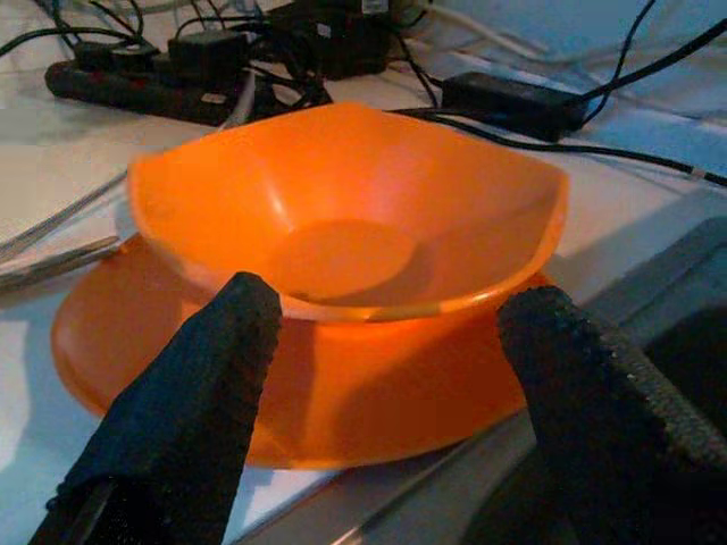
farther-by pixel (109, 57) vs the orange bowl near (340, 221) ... 8 in
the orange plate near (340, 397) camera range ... 7 in
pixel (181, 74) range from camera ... 16 in
